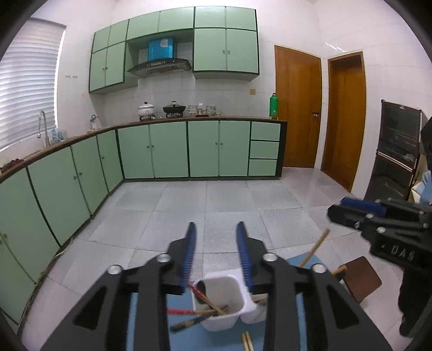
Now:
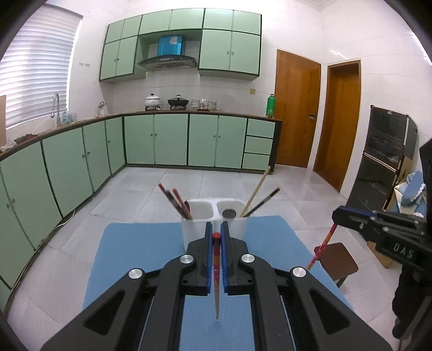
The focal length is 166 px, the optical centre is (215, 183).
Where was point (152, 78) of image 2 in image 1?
[144, 86]
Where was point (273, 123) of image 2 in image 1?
[278, 125]
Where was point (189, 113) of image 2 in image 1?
[187, 121]
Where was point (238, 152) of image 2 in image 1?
[243, 158]
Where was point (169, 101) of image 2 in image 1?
[165, 109]
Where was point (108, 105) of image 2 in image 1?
[100, 117]
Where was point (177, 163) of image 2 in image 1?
[178, 175]
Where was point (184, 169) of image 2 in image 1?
[186, 181]
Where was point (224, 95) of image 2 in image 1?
[223, 98]
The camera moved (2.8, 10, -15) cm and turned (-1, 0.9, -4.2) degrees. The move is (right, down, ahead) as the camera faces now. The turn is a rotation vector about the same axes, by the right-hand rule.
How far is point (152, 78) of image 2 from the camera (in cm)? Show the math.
In image 1: (144, 86)
Lens distortion: too large to triangulate
Depth ~ 206.9 cm
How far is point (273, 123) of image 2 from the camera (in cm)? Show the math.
In image 1: (278, 125)
Lens distortion: too large to triangulate
Depth ~ 193.3 cm
